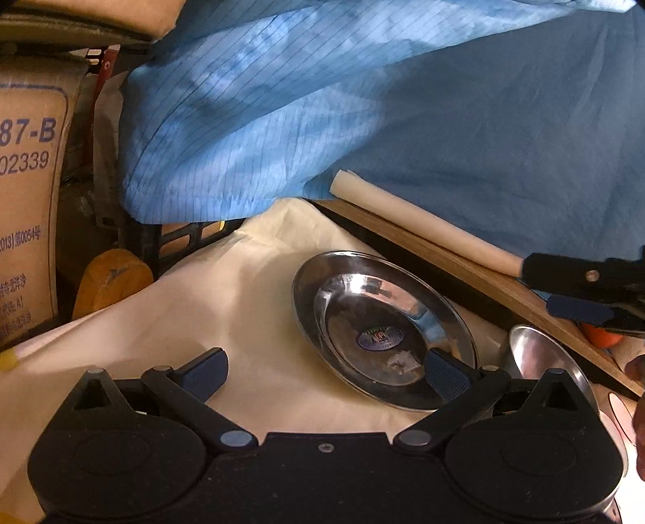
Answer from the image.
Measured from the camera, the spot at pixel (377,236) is 27 centimetres away.
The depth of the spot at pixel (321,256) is 25 centimetres.
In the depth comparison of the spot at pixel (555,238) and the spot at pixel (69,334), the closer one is the spot at pixel (69,334).
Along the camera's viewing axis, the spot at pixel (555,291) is 10 centimetres out.
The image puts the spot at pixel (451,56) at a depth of 20 centimetres.
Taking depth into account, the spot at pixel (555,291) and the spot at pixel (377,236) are 18 centimetres apart.
